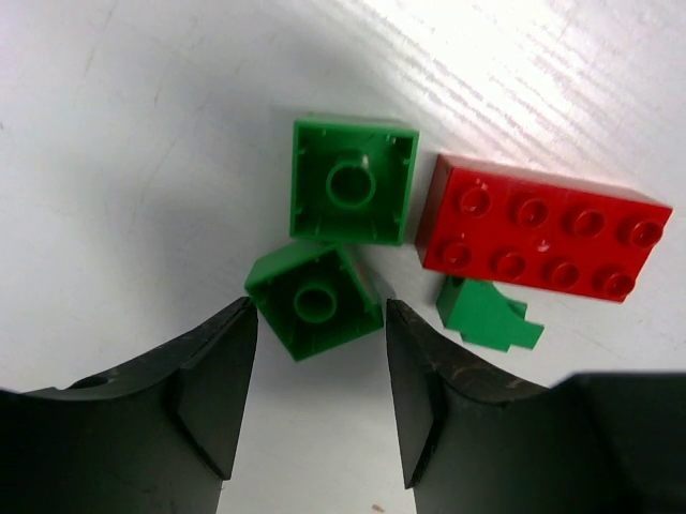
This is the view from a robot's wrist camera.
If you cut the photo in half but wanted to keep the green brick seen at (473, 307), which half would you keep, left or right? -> Right
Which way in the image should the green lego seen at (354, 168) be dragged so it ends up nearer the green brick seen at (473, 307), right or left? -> Right
